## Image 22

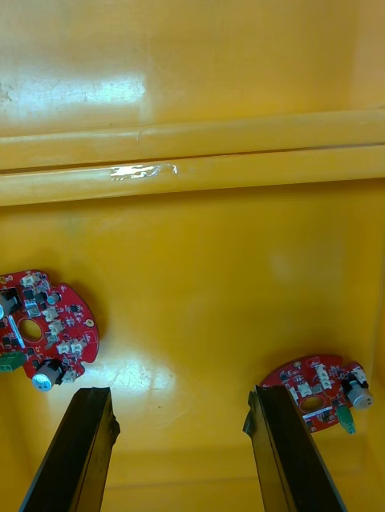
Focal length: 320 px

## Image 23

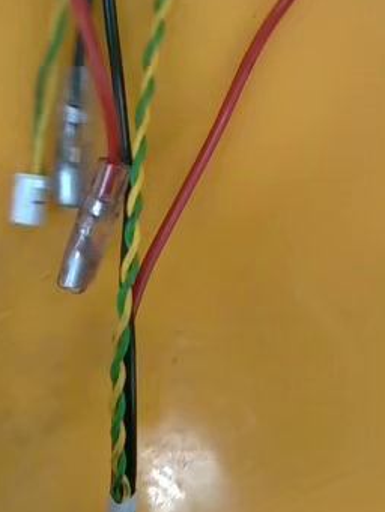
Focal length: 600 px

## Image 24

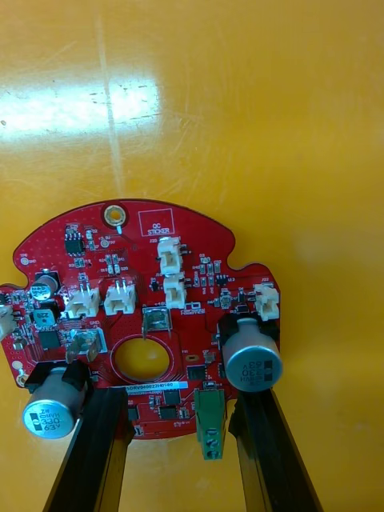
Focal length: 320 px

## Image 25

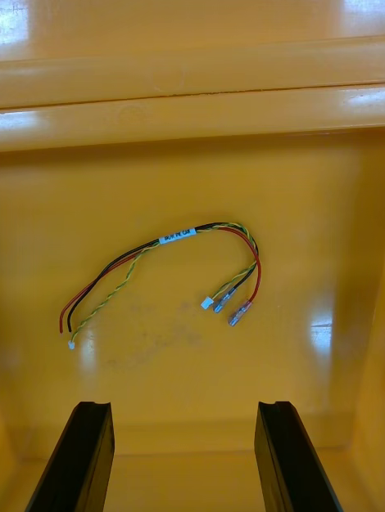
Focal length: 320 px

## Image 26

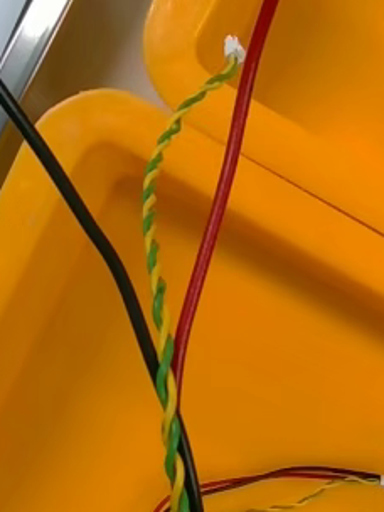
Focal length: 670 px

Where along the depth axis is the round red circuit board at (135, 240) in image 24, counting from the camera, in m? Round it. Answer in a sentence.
The distance between the lens and the round red circuit board at (135, 240) in image 24 is 0.09 m.

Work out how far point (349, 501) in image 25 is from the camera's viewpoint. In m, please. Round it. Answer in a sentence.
Seen from the camera, point (349, 501) in image 25 lies at a depth of 0.25 m.

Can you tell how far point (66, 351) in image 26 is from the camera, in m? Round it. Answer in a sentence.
Point (66, 351) in image 26 has a depth from the camera of 0.27 m.

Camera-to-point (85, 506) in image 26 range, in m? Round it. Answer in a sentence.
The image puts point (85, 506) in image 26 at a depth of 0.27 m.

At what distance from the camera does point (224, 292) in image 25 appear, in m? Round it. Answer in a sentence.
From where the picture was taken, point (224, 292) in image 25 is about 0.22 m away.

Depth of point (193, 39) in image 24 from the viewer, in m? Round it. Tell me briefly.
Point (193, 39) in image 24 is at a depth of 0.09 m.

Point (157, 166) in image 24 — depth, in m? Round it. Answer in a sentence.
In camera coordinates, point (157, 166) in image 24 has a depth of 0.10 m.

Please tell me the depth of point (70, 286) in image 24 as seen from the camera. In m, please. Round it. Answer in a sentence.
The range from the camera to point (70, 286) in image 24 is 0.10 m.

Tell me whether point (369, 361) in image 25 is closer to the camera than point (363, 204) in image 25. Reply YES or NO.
NO

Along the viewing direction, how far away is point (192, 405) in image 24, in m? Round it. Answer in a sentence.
The distance between the lens and point (192, 405) in image 24 is 0.11 m.

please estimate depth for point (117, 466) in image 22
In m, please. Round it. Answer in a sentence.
The range from the camera to point (117, 466) in image 22 is 0.28 m.

